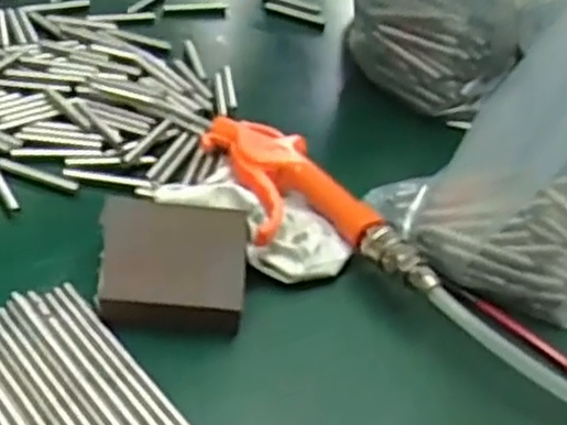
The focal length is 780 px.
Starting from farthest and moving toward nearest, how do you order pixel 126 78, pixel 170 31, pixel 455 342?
pixel 170 31 > pixel 126 78 > pixel 455 342

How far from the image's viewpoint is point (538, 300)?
0.449m

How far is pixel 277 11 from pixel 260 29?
0.117 feet

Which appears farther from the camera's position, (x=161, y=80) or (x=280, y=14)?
(x=280, y=14)

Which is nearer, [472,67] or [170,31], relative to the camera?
[472,67]

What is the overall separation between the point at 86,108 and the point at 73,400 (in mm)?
240

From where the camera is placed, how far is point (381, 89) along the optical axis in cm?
62.3

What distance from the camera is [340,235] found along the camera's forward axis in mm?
459

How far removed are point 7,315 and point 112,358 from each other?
0.062 m

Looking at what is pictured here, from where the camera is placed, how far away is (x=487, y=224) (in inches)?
16.54

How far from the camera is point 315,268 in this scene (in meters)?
0.441

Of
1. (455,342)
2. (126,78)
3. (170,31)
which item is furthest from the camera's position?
(170,31)

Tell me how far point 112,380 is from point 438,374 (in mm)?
173

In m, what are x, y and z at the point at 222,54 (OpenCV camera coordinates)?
(-0.052, -0.135, 0.662)

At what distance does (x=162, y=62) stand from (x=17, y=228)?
0.202 meters

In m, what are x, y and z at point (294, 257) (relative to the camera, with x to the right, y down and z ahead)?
(0.006, 0.025, 0.439)

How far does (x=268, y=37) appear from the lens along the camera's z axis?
699 mm

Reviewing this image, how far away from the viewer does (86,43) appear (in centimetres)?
61.3

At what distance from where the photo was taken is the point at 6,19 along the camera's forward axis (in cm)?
63.5

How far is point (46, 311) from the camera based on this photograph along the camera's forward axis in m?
0.403

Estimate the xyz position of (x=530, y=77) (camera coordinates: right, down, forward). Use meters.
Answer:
(0.128, -0.070, 0.409)

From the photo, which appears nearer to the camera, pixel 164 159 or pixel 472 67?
pixel 164 159

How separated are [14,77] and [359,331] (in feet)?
1.048
